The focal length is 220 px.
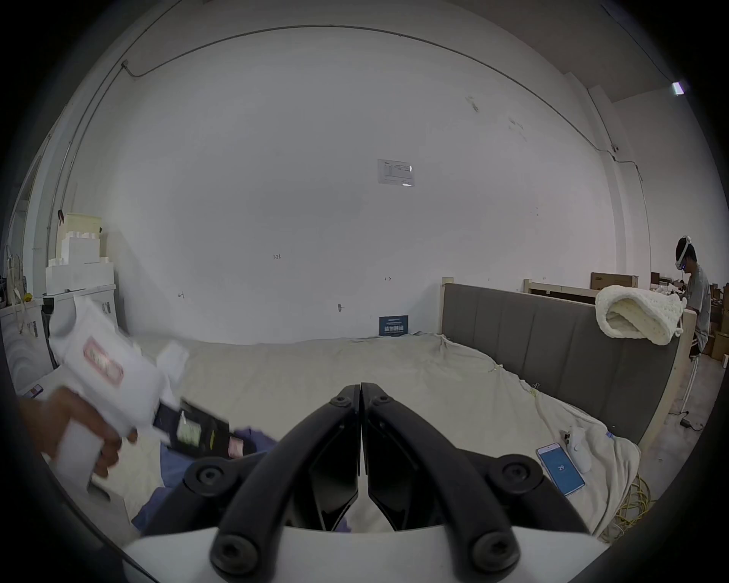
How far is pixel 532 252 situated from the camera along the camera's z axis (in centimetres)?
140.8

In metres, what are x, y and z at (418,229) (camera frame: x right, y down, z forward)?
(0.314, -0.371, 1.212)

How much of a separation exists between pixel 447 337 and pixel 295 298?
2.789ft

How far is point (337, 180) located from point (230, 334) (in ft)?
3.509

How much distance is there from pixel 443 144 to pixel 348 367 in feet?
4.838

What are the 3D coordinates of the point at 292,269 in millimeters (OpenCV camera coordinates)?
(-387, -120, 1110)

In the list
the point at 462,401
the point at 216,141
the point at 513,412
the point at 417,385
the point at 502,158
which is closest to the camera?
the point at 513,412

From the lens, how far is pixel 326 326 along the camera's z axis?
46.24 inches

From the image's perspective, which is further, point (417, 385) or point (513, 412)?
point (417, 385)

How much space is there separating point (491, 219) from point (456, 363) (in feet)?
3.581

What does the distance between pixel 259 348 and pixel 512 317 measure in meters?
1.119

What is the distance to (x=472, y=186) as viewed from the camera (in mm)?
1247

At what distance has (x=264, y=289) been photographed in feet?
3.581

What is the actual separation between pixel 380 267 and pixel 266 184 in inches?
31.71

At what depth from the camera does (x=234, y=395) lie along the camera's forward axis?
549 mm

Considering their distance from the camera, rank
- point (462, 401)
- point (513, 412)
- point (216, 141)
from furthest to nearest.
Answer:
point (216, 141)
point (462, 401)
point (513, 412)

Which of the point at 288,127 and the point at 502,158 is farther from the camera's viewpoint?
the point at 502,158

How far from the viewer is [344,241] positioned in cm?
114.6

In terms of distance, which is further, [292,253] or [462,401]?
[292,253]

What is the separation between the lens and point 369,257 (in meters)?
1.181

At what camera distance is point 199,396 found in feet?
1.630

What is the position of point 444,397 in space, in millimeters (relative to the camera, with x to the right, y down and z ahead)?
(238, 315, 566)

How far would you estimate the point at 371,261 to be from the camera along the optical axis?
1185mm
